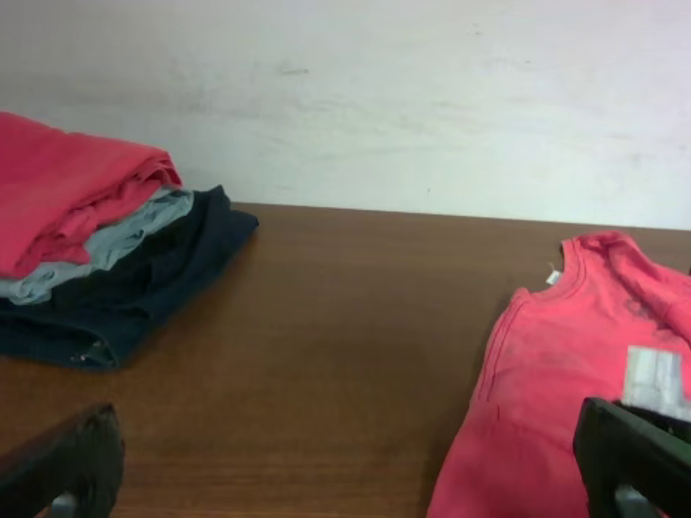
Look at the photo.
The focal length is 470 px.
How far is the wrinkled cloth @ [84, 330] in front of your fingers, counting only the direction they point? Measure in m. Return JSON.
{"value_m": 0.21}

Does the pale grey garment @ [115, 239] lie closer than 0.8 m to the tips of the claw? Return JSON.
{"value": true}

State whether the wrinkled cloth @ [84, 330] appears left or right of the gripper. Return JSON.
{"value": "left"}

